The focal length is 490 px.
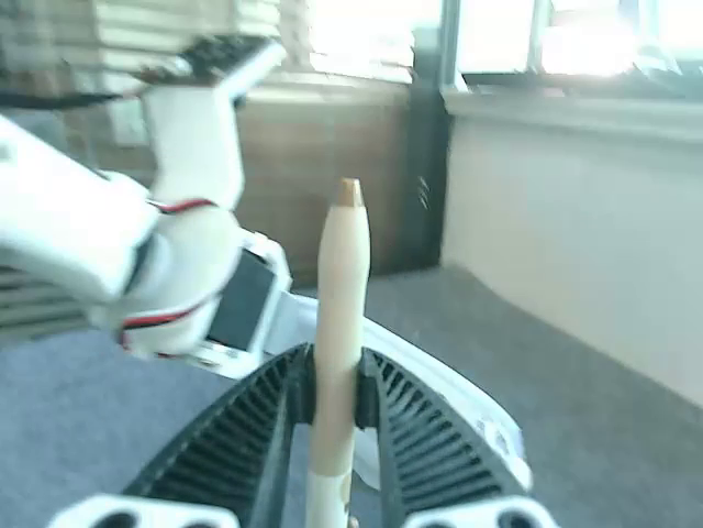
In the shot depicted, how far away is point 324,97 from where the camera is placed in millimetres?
683

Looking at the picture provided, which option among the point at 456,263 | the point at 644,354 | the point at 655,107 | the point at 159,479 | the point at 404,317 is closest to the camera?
the point at 159,479

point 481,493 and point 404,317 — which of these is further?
point 404,317

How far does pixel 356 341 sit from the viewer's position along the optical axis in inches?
4.85

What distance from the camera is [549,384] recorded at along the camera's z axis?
51.8 centimetres

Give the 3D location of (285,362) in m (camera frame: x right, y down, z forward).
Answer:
(-0.020, 0.024, 0.122)

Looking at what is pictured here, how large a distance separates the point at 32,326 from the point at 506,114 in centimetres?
63.5

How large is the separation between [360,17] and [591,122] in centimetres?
34.3

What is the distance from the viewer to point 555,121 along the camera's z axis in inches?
21.68

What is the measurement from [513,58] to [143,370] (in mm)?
684

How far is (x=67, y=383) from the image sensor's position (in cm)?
48.1

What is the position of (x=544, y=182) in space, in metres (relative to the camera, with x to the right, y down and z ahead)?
(0.217, -0.100, 0.600)

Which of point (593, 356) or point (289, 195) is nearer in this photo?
point (593, 356)

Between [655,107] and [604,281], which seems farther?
[604,281]

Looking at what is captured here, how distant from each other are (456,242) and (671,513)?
0.470 meters

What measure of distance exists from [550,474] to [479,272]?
0.374m

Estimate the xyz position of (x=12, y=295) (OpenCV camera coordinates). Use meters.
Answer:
(-0.418, 0.037, 0.589)

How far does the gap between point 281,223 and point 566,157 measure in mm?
384

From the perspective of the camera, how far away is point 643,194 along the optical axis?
1.621ft

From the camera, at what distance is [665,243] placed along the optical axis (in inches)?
18.99

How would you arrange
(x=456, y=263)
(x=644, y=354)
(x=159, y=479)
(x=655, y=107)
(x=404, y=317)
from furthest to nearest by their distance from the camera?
(x=456, y=263), (x=404, y=317), (x=644, y=354), (x=655, y=107), (x=159, y=479)

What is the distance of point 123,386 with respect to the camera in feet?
1.577

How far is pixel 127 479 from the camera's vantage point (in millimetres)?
370
